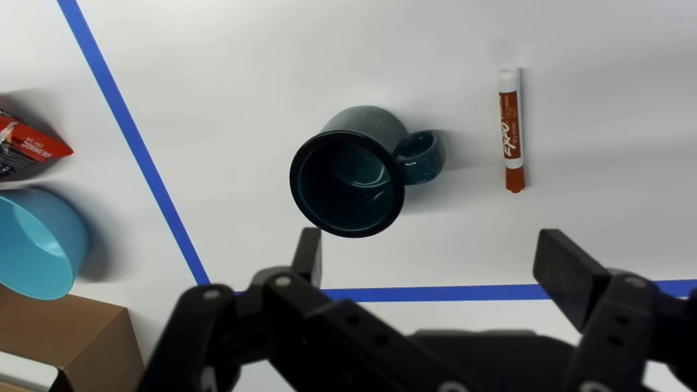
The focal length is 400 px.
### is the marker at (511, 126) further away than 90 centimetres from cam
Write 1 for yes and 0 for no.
0

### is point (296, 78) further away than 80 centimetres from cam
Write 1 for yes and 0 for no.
0

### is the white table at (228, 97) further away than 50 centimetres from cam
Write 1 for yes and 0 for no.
0

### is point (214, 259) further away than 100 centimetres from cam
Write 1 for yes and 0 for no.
0

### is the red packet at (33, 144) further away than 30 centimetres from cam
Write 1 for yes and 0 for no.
1

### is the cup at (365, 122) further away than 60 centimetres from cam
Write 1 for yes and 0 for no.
0

